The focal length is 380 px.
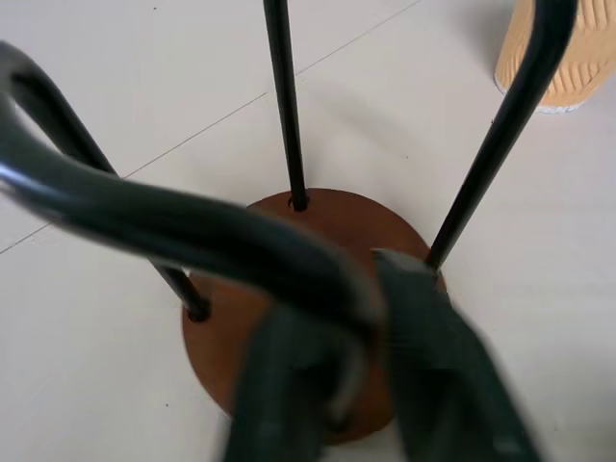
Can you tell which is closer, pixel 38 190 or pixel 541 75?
pixel 38 190

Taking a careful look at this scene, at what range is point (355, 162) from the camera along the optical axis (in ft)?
0.697

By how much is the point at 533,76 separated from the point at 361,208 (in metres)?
0.097

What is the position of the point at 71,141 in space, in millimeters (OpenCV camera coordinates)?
(-49, -19, 78)

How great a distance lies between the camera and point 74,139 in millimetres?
78

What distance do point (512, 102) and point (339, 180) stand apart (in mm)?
131

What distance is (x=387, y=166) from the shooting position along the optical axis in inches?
8.24

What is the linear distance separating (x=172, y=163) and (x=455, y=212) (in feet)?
0.567

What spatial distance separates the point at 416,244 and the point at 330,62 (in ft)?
0.557

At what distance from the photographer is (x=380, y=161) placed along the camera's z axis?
0.212m

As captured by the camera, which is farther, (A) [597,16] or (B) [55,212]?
(A) [597,16]

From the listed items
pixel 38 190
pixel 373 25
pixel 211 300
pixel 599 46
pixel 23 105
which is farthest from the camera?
pixel 373 25

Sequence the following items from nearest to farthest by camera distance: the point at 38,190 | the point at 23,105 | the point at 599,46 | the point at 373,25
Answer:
1. the point at 38,190
2. the point at 23,105
3. the point at 599,46
4. the point at 373,25

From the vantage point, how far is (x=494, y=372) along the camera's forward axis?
6.4cm

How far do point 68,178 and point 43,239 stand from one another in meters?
0.196

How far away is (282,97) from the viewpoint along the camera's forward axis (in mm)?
129

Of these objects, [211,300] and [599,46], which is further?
[599,46]

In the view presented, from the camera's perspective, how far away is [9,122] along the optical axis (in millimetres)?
49

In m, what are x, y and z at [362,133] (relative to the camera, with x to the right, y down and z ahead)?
(0.031, -0.058, 0.225)

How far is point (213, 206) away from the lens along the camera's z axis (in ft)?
0.172

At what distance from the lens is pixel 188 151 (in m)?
0.228

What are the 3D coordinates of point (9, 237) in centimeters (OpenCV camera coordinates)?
(-16.4, 0.3, 20.5)

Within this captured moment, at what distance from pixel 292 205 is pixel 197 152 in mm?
91
